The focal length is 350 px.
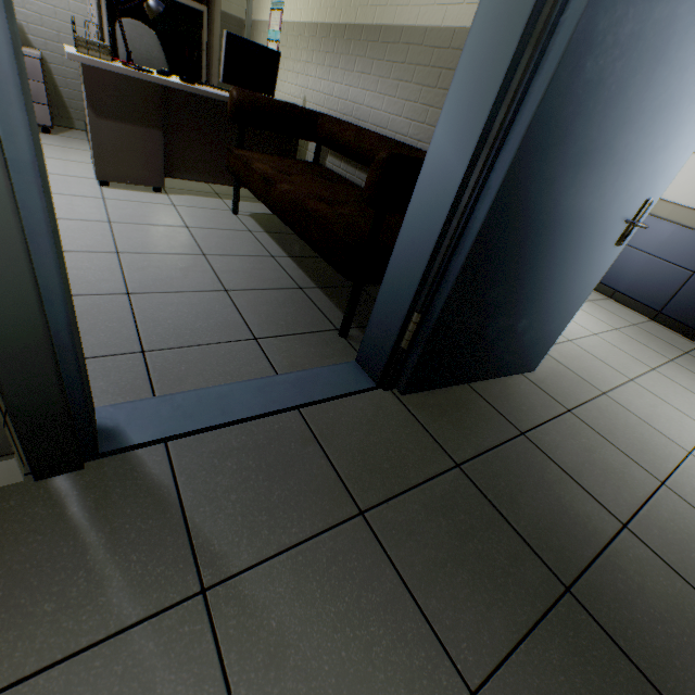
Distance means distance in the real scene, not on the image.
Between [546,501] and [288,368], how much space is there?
1232 millimetres

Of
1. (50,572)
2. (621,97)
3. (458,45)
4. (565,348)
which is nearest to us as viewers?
(50,572)

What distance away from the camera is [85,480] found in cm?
101

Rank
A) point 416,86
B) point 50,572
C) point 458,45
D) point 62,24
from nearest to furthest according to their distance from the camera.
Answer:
point 50,572 → point 458,45 → point 416,86 → point 62,24

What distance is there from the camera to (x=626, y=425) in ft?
6.68

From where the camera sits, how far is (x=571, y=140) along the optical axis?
45.5 inches

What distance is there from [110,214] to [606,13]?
2.89 metres

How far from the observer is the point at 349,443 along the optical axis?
1380 mm

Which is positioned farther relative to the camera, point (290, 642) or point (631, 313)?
point (631, 313)

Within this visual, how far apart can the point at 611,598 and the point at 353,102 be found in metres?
3.46

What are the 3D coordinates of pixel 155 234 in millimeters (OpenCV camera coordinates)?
(-1354, -802, 2455)

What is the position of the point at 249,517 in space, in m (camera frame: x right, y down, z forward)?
(-0.30, 0.51, 1.05)

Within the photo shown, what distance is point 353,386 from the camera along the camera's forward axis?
1.63 metres

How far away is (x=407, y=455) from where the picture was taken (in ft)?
4.63

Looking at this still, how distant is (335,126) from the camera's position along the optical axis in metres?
2.92

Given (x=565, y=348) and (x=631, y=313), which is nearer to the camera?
(x=565, y=348)

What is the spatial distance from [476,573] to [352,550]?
1.32 ft

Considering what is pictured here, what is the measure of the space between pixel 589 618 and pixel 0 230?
70.0 inches

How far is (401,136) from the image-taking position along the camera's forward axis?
2514mm

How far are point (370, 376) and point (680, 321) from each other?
13.8 feet

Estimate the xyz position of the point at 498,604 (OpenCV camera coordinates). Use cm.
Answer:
(45, 76, 103)

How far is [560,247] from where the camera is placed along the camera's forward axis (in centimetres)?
150

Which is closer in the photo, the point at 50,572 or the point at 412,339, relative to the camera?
the point at 50,572
